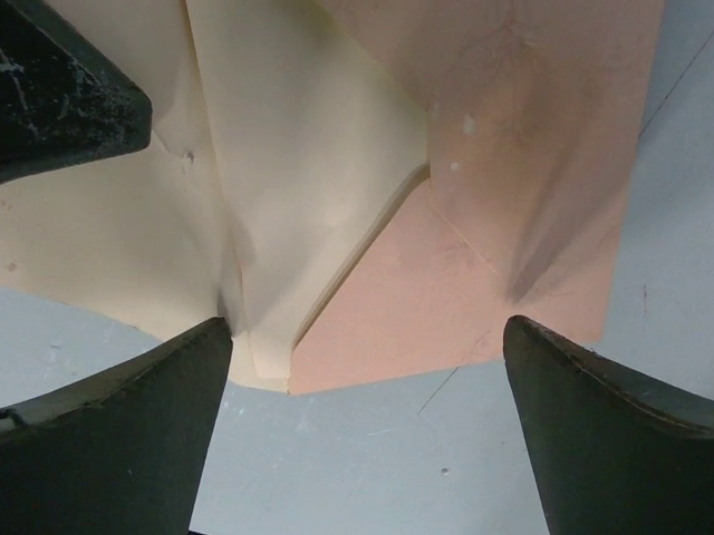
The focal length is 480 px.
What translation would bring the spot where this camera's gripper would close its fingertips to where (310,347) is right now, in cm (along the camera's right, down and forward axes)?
(-1.7, 0.8, 0.6)

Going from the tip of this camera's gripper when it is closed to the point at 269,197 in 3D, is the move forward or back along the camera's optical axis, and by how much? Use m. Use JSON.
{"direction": "back", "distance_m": 0.020}

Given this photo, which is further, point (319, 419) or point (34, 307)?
point (319, 419)

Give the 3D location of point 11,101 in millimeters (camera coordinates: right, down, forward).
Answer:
(-57, -28, 80)

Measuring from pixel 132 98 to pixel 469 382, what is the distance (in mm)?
136

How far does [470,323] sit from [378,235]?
46mm

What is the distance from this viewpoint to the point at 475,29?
0.115 m

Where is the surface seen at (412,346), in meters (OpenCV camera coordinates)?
(0.018, 0.026, 0.159)

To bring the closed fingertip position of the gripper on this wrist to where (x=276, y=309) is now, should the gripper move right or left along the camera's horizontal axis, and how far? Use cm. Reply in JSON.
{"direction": "left", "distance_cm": 2.7}

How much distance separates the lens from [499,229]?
0.141 metres

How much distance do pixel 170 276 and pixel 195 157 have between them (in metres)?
0.036

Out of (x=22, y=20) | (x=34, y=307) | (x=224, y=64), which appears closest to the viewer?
(x=22, y=20)

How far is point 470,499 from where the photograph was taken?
0.201 meters

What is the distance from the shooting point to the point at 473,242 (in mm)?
142

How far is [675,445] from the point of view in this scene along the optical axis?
0.214ft

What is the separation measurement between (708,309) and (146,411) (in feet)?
0.593

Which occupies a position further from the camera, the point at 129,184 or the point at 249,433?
the point at 249,433

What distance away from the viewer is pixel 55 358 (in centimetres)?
15.1

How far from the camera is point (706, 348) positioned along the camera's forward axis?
0.174 m

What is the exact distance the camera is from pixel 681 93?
129mm

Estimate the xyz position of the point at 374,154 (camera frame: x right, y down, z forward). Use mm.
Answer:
(5, -30, 126)

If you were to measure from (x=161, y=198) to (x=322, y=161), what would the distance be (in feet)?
0.143

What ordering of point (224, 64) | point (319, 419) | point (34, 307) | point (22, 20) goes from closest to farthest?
point (22, 20), point (224, 64), point (34, 307), point (319, 419)

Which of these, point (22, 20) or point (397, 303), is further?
point (397, 303)

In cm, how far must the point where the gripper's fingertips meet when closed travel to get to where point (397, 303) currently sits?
1.3

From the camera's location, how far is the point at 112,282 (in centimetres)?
13.7

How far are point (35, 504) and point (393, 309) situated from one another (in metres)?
0.104
